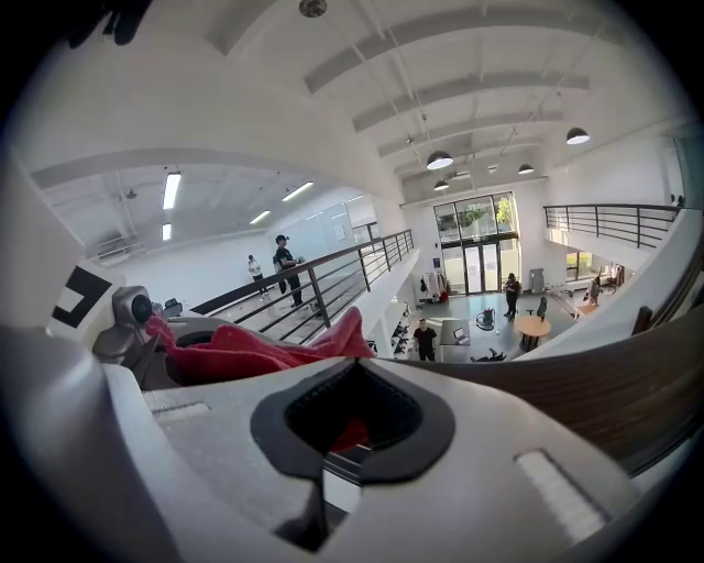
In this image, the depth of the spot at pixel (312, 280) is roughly 1.78 m.
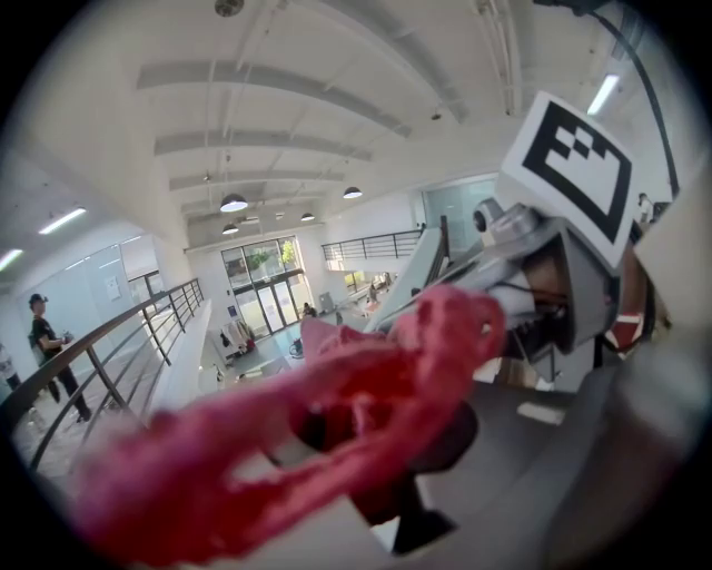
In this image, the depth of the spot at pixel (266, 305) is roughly 6.77 m.
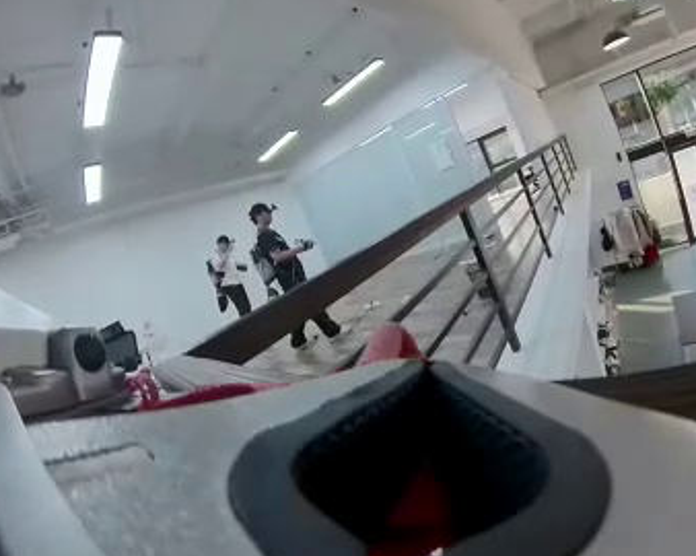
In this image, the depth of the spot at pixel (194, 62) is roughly 3.21 m.
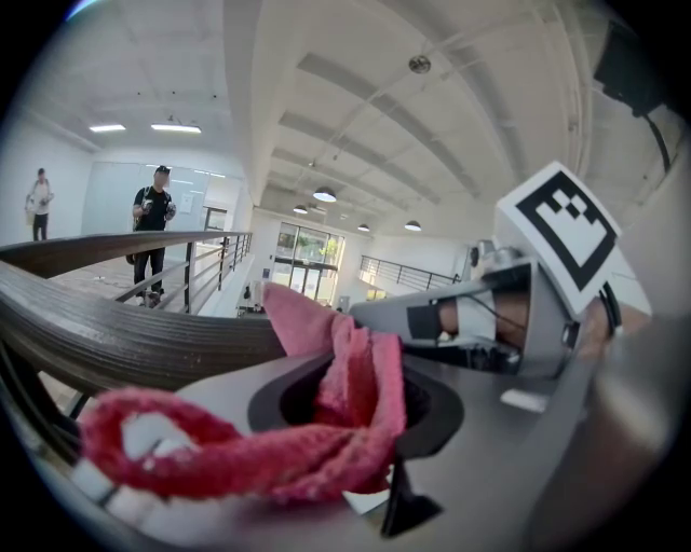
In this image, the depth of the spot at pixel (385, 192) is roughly 5.52 m.
